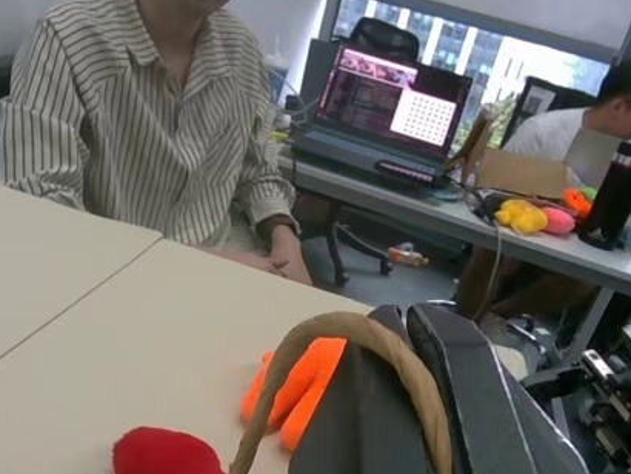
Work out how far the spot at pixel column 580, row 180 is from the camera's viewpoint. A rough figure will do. 1.32 m or so.
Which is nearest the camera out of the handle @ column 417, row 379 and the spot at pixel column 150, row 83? The handle @ column 417, row 379 is closer.
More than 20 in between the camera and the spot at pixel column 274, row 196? yep
